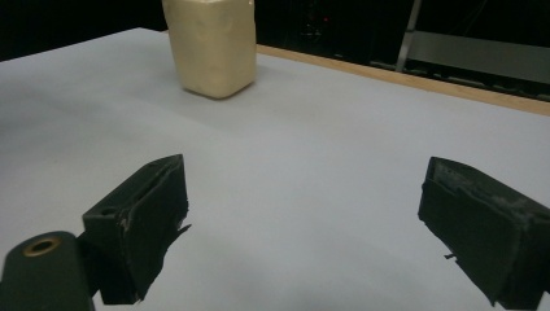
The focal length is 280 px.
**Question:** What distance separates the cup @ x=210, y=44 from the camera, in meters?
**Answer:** Roughly 0.299 meters.

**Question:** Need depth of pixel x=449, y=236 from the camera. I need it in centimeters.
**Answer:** Approximately 8.0 centimeters.

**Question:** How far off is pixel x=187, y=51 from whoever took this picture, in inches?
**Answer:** Roughly 12.5 inches.

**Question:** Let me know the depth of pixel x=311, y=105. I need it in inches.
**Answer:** 13.3 inches from the camera.

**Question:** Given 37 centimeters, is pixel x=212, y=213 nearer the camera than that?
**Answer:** yep

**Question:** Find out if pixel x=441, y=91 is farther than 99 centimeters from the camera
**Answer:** nope

